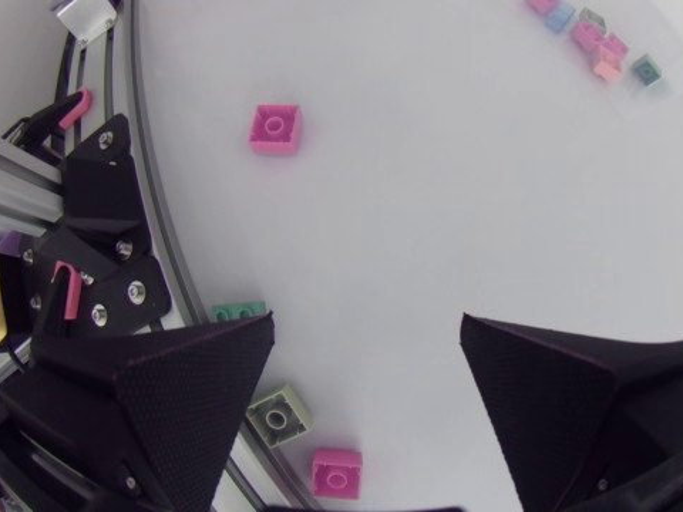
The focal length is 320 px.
Operator: Depth to the spot at pixel (x=265, y=14), please.
Robot: approx. 0.245 meters
Operator: How far away does the spot at pixel (x=411, y=305) sit from the point where this was shot?
Robot: approx. 0.208 meters
Operator: What's the 3D distance the pink brick at (x=335, y=471) to the beige brick at (x=279, y=414)?
Robot: approx. 0.052 meters
